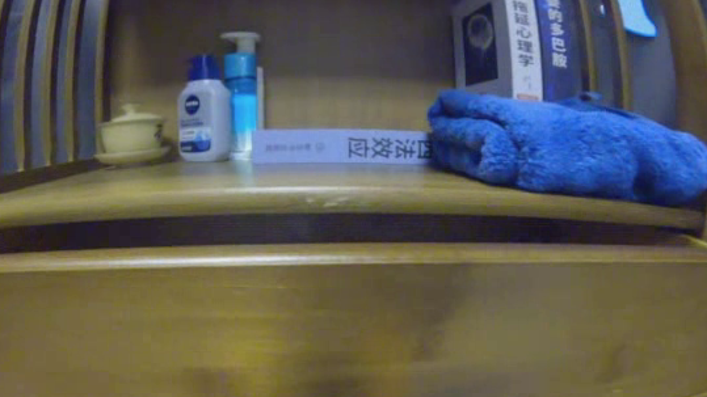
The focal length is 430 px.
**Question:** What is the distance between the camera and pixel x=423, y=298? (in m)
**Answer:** 0.117

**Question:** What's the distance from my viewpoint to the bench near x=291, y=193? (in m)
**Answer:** 0.198

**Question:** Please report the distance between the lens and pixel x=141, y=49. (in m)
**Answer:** 0.501

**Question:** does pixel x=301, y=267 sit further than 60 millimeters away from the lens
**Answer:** yes

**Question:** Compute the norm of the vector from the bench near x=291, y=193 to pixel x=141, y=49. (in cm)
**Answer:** 46.2

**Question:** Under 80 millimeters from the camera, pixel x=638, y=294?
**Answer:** no

